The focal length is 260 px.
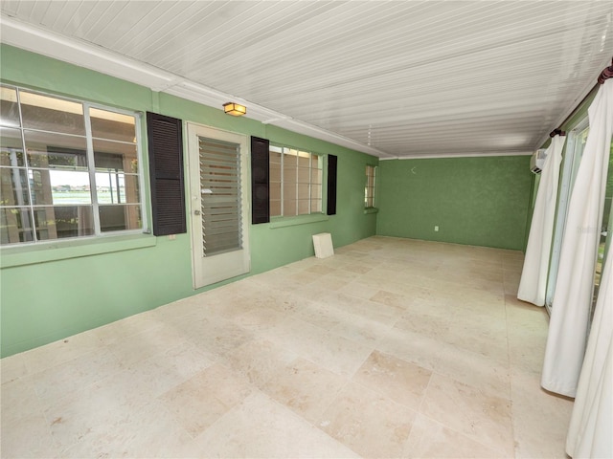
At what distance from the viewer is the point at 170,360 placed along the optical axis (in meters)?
2.10

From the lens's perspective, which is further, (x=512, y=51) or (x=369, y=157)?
(x=369, y=157)

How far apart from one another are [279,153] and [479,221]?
5.37 m

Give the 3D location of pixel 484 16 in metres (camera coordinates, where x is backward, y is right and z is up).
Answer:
(-1.59, 1.07, 1.28)

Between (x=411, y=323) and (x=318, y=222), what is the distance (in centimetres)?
304

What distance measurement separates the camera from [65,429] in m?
1.50

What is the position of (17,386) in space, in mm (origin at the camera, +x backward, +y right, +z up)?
(-1809, -1973, -1076)

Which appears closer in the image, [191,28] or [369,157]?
[191,28]

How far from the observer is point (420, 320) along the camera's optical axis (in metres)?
2.84

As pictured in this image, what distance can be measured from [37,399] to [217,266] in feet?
6.84

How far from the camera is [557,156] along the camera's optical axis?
9.48 feet

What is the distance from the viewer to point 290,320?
9.15 feet

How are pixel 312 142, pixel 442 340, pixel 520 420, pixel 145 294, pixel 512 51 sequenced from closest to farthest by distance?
pixel 520 420 → pixel 512 51 → pixel 442 340 → pixel 145 294 → pixel 312 142

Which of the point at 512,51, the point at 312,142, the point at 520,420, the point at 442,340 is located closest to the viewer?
the point at 520,420

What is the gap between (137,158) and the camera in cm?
281

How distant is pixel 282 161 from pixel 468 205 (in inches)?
202

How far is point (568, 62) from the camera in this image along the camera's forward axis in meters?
2.07

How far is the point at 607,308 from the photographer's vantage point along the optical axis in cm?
126

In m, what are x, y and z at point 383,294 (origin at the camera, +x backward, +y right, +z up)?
(-3.54, 1.03, -0.87)

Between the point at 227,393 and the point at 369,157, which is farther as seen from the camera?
the point at 369,157

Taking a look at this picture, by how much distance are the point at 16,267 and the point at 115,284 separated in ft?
2.37

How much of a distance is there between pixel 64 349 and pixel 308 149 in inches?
171

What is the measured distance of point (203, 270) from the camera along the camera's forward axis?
347 cm
